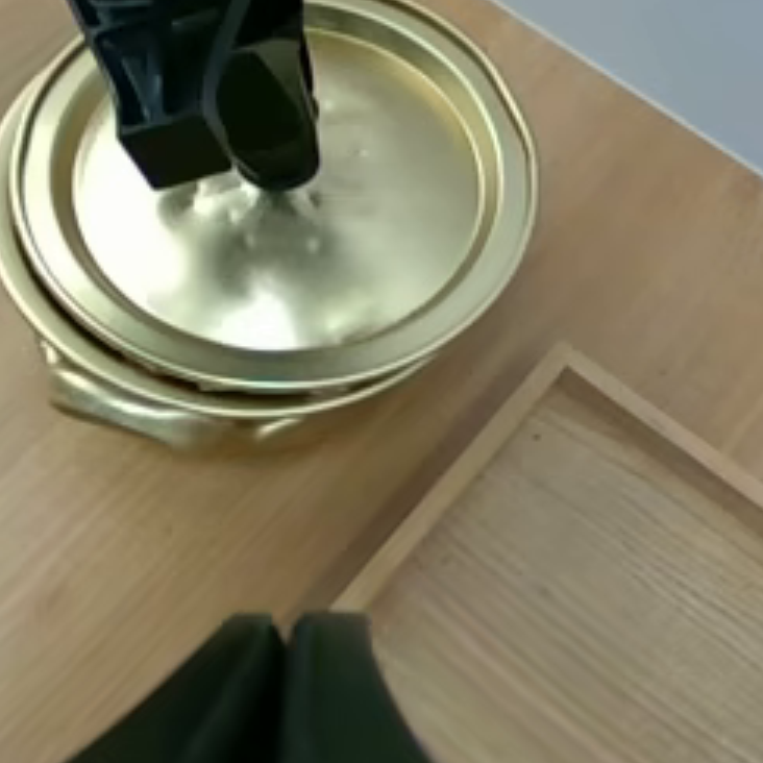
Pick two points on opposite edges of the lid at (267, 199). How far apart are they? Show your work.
Actual span ≈ 16.9 cm
Edges: (35, 270), (523, 123)
Apparent span = √((523 − 35)² + (270 − 123)²) = 510 px
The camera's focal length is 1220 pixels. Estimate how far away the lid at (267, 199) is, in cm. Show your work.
Depth = focal length × actual span / apparent span = 1220 × 16.9 / 510 = 40.4 cm
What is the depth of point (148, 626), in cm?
38.8
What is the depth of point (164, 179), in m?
0.28
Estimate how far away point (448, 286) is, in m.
0.39
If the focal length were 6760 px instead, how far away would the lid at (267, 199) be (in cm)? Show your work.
Depth = focal length × actual span / apparent span = 6760 × 16.9 / 510 = 224.0 cm
